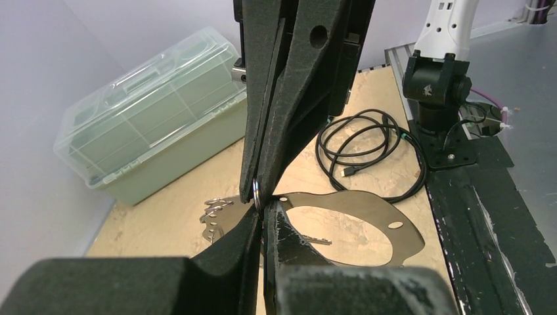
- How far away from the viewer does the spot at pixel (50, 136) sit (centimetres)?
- 62.6 centimetres
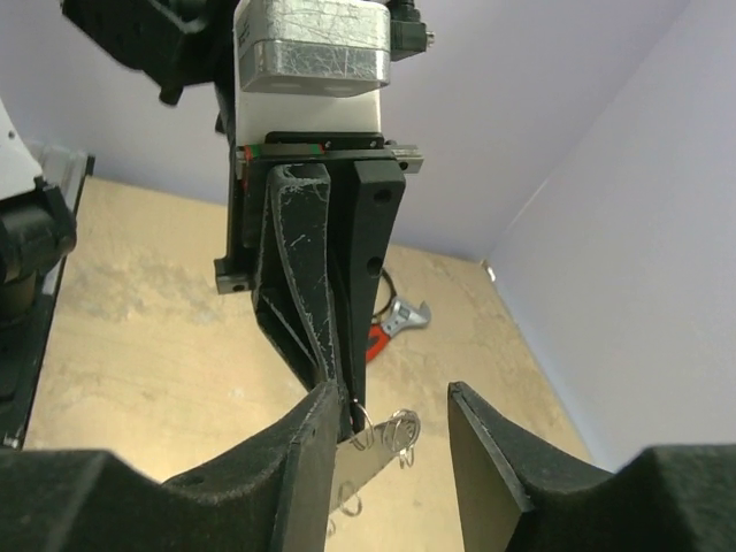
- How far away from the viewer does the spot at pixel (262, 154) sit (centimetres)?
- 18.8 centimetres
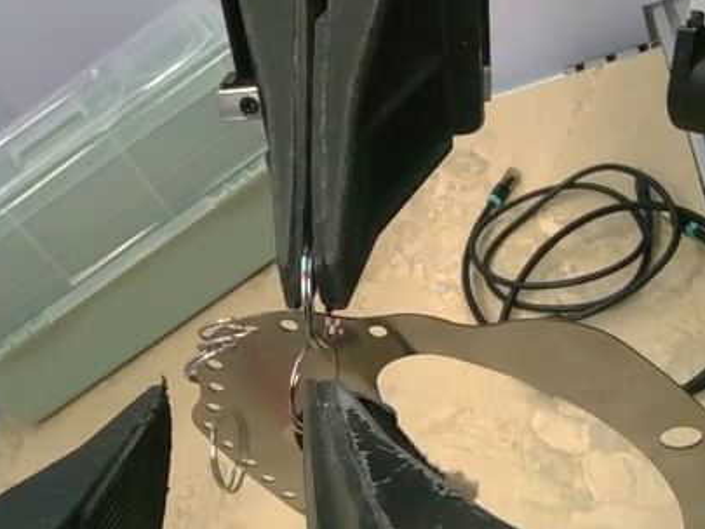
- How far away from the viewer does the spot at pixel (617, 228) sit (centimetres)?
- 58.8 centimetres
